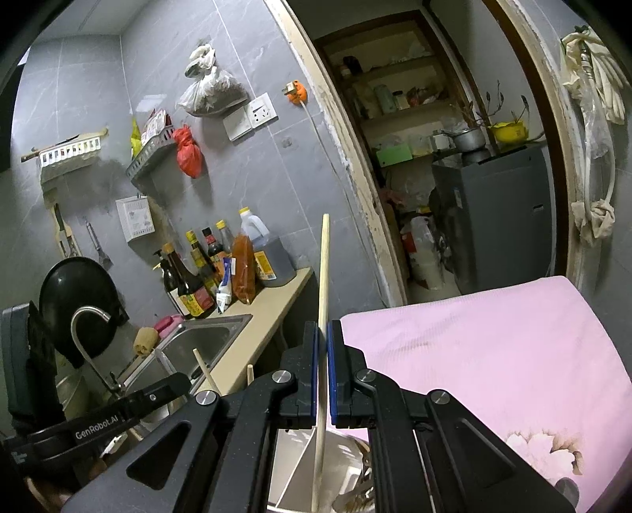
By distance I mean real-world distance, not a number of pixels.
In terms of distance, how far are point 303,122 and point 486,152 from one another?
0.900 metres

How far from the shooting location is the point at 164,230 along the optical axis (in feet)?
2.733

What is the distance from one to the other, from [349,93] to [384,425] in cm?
198.8

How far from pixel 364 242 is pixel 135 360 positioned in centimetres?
84.4

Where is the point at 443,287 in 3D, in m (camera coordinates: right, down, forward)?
(0.897, 0.150, 1.563)

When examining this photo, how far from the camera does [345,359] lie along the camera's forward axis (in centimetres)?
8.6

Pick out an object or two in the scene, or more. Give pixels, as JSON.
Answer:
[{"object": "upright chopstick", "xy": [325, 268]}]

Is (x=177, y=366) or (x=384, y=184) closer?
(x=177, y=366)

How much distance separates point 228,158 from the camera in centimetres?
67.1

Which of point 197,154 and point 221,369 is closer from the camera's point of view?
point 221,369

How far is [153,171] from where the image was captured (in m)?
0.776

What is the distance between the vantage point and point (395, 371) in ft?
0.949

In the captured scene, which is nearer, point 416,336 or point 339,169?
point 416,336

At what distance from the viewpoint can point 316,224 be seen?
0.699 meters

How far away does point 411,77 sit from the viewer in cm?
133.6

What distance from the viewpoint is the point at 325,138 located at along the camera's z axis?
581mm

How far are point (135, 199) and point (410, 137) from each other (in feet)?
5.908

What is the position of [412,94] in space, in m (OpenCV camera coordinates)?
(0.709, -1.290, 1.386)
